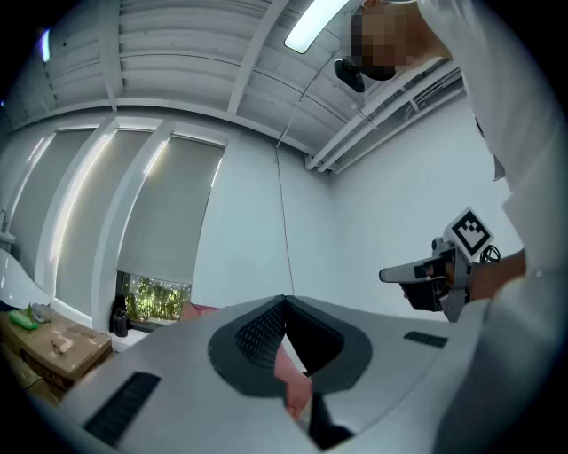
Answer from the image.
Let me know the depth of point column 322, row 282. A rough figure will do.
about 135cm
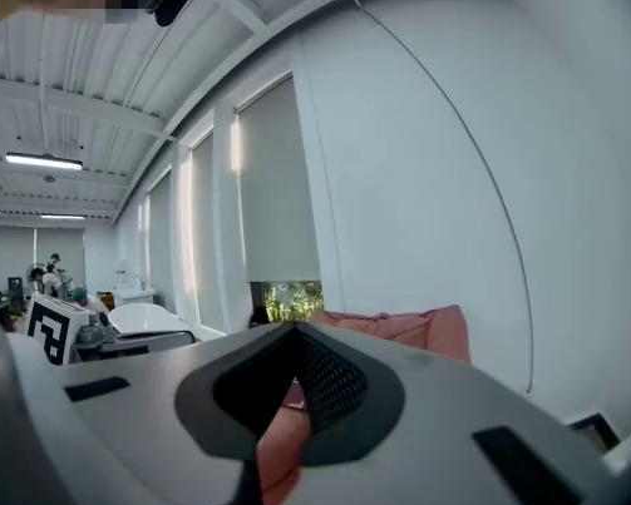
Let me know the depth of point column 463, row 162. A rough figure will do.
about 61cm
